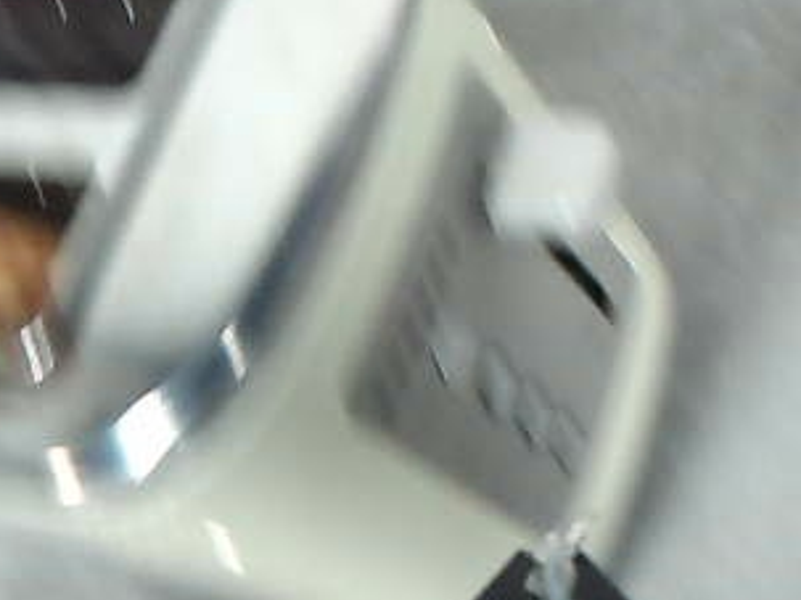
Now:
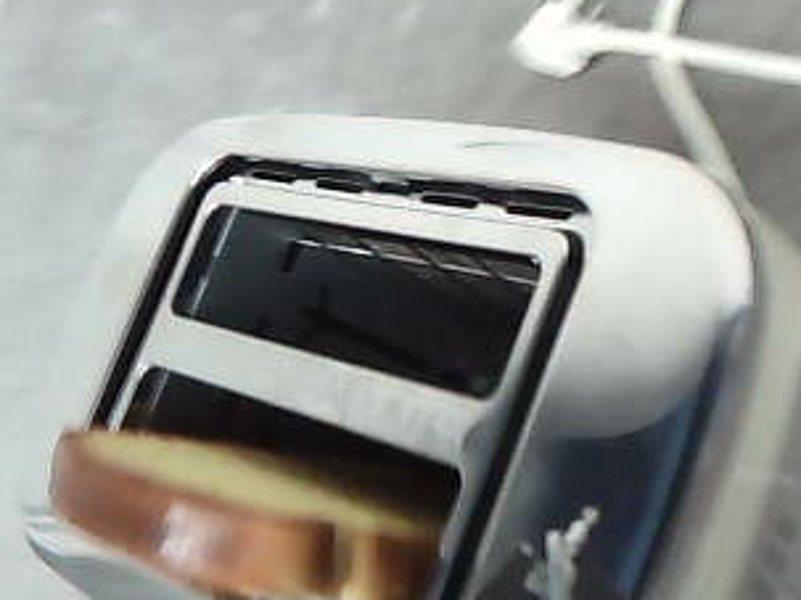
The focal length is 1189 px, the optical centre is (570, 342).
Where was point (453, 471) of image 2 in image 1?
[82, 189]
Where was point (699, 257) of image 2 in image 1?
out of view
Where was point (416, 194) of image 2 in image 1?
out of view
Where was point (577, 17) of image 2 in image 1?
out of view
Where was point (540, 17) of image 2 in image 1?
out of view
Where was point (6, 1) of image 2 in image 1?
out of view
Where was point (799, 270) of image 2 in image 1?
out of view
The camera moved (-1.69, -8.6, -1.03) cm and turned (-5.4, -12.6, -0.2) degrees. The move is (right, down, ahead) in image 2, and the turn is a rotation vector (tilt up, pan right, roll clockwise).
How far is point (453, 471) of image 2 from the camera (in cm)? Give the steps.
Same point in image 1: (82, 189)
Lens distortion: small
Without the rotation = (82, 189) rotated by (5.4, 12.6, 0.2) degrees = (362, 85)
Disparity in y = 85 − 471 = -386 px
Pixels from centre = 85 − 342 = -257 px
Depth = (focal length × move down − pixels from centre × move ahead) ÷ disparity = (1189 × (-8.6) − (-257) × (-1.03)) ÷ (-386) = (-10225.4 − 264.71) ÷ (-386) = -10490.11 ÷ (-386) = 27.2 cm
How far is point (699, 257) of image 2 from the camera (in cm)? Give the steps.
Same point in image 1: out of view, so can't triangulate
Depth by eye ≈ 25.1 cm
